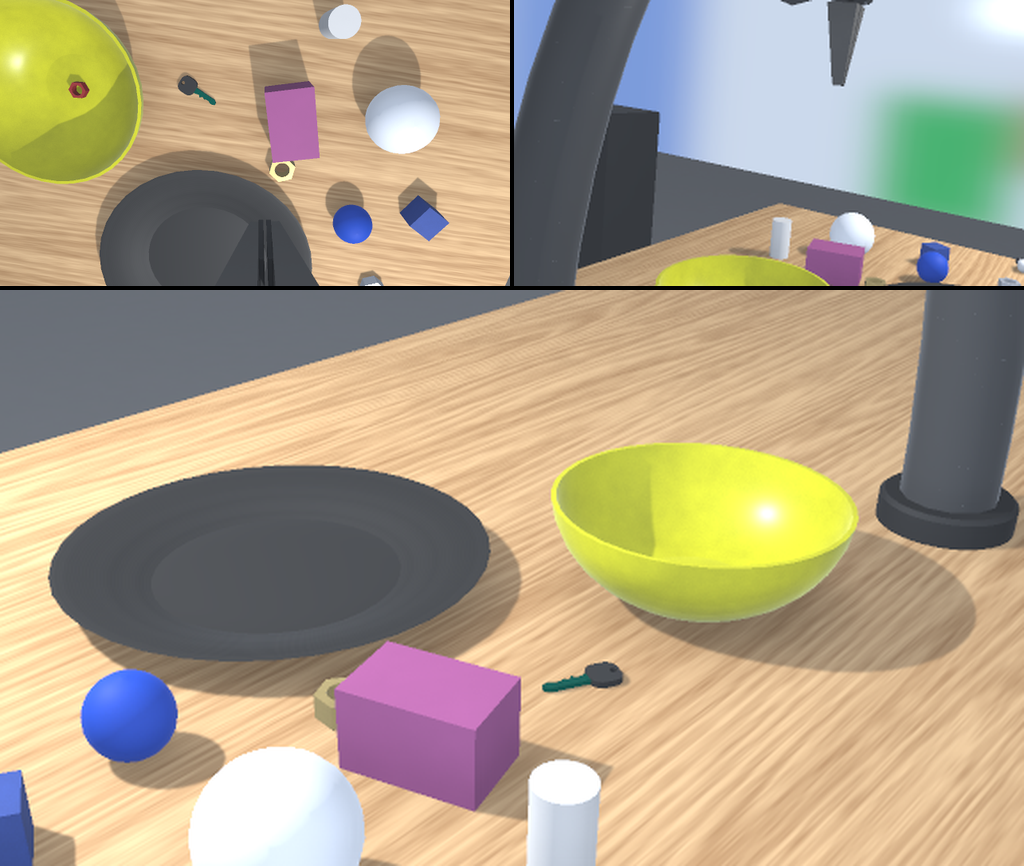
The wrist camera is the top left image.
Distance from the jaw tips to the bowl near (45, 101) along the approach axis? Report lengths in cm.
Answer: 25.7 cm
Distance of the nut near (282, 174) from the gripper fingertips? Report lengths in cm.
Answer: 26.3 cm
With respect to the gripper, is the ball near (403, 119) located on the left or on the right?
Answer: right
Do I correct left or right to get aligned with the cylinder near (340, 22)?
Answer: right
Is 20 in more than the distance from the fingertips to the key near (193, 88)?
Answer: yes
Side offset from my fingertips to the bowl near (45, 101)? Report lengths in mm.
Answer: left: 235 mm
